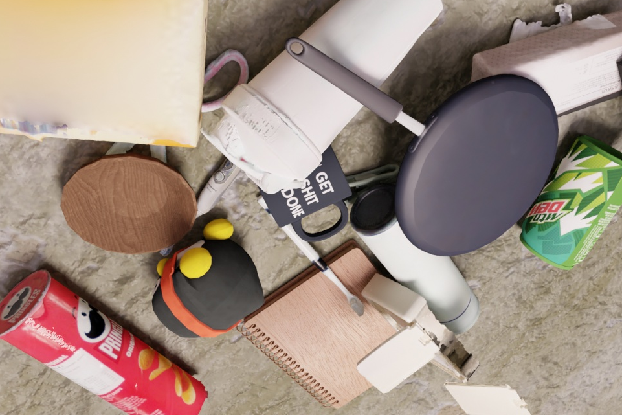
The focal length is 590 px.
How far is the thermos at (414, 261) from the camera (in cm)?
67.3
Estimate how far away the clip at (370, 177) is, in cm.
63.8
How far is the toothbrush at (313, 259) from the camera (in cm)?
64.8
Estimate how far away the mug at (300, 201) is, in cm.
58.7
